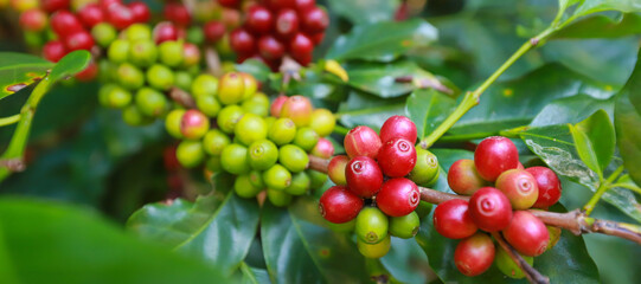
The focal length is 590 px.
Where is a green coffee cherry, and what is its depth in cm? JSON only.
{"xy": [424, 167], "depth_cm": 19.7}
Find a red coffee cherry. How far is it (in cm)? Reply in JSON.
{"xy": [527, 233], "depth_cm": 17.4}
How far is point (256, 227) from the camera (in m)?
0.25
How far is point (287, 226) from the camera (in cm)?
25.0
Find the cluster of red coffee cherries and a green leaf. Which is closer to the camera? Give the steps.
Cluster of red coffee cherries: at (495, 205), depth ≈ 17.4 cm
Green leaf: at (202, 227), depth ≈ 24.2 cm
Depths: 17.4 < 24.2
Closer to the camera: cluster of red coffee cherries
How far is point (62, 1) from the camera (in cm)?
31.4
